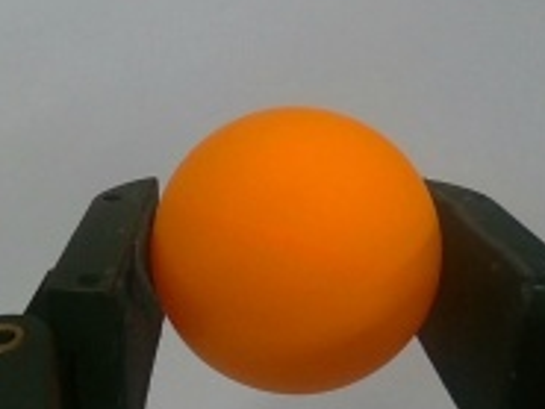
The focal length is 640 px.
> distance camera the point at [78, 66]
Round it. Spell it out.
Twenty-nine centimetres
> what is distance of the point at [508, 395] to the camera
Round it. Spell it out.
Eight centimetres
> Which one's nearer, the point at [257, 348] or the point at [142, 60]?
The point at [257, 348]
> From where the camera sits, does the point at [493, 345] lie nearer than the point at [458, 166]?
Yes
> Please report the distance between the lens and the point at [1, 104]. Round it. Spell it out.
Twenty-seven centimetres
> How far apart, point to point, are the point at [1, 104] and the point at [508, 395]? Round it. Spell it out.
Twenty-five centimetres
